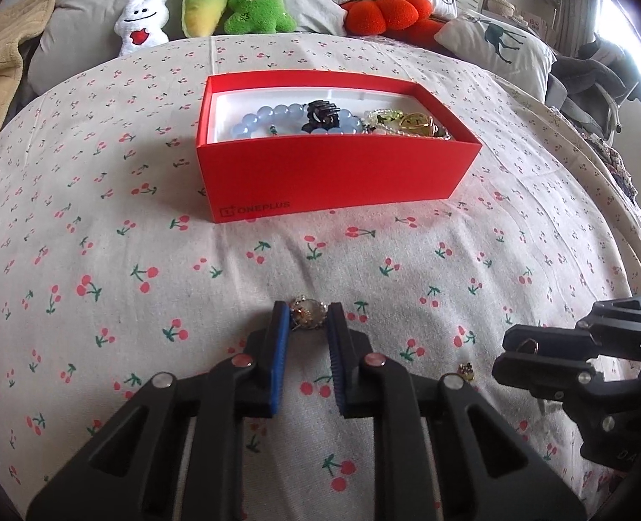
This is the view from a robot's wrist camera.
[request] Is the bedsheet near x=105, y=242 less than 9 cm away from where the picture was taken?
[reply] no
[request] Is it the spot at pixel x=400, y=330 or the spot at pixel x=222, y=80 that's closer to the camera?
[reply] the spot at pixel x=400, y=330
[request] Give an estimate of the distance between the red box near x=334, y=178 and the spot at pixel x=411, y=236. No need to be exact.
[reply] 6 cm
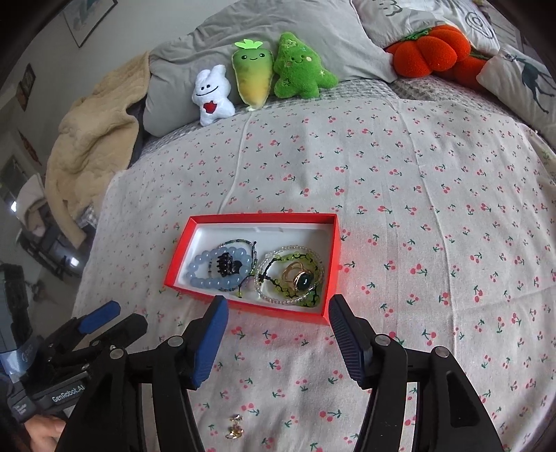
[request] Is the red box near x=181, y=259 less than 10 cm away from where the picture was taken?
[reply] no
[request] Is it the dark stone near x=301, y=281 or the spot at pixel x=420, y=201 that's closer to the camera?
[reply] the dark stone near x=301, y=281
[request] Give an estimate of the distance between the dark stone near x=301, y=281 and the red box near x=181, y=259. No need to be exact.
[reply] 15 cm
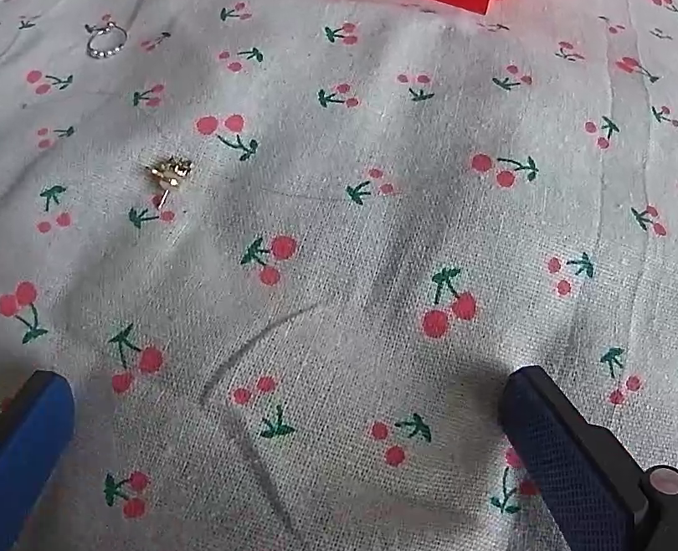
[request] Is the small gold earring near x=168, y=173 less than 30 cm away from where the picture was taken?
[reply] yes
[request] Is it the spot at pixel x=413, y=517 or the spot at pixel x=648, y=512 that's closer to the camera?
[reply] the spot at pixel x=648, y=512
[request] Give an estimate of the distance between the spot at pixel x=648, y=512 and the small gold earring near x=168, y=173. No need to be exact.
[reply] 14 cm
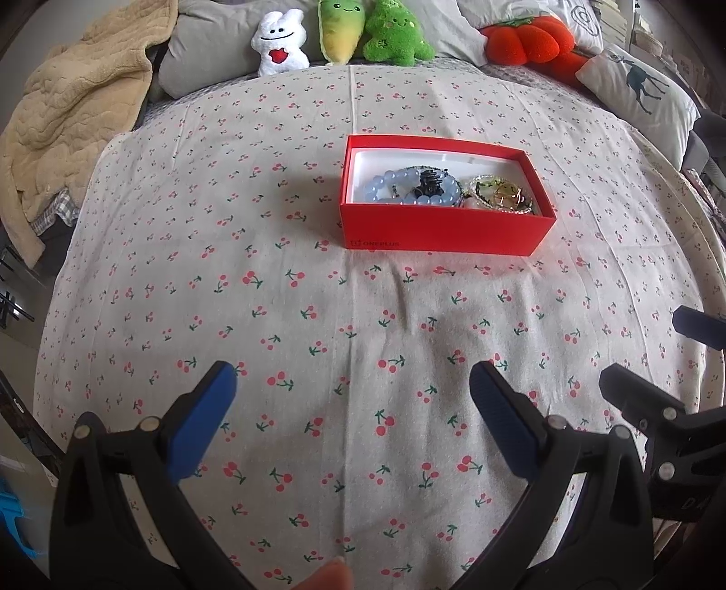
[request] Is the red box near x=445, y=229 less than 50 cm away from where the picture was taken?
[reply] yes
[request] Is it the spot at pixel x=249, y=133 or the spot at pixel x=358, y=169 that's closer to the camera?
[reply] the spot at pixel x=358, y=169
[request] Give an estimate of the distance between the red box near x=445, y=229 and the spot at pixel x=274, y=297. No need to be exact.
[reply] 14 cm
